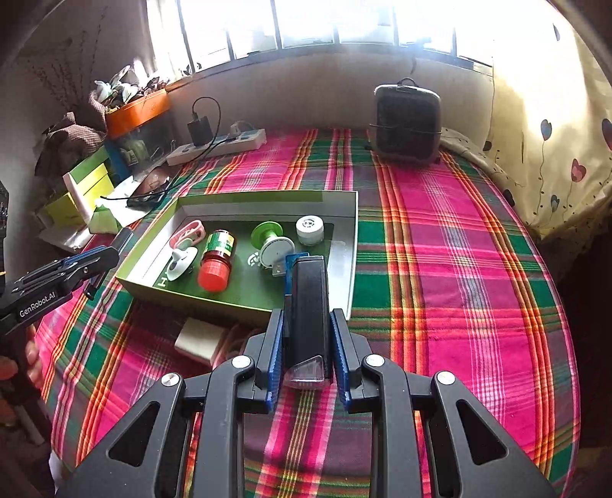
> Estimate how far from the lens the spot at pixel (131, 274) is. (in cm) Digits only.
21.8
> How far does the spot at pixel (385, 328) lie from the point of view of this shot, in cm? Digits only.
17.2
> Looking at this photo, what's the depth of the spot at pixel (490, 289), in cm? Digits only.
17.6
